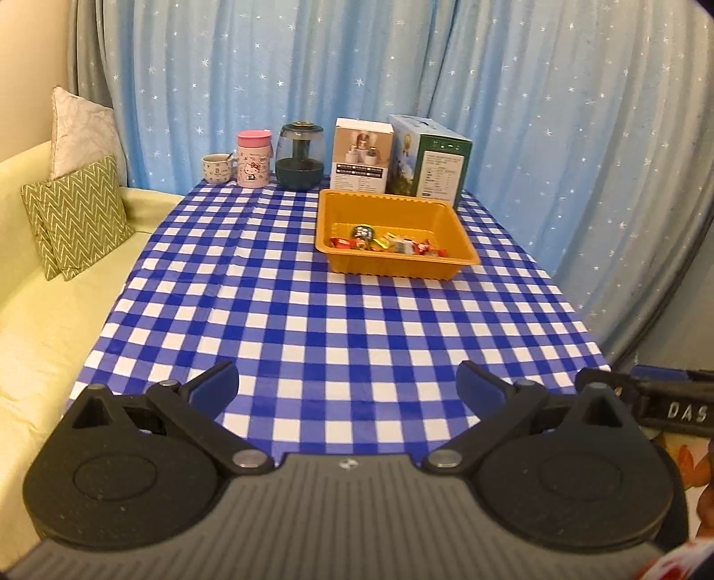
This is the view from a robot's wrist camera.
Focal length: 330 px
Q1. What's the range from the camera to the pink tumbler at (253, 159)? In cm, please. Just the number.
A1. 77.4

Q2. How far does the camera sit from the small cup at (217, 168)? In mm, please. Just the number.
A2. 782

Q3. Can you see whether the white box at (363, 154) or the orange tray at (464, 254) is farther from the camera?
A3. white box

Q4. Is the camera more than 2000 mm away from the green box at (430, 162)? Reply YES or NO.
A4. NO

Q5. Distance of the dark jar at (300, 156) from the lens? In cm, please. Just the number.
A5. 78.1

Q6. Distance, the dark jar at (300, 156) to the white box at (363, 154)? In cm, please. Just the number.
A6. 16.1

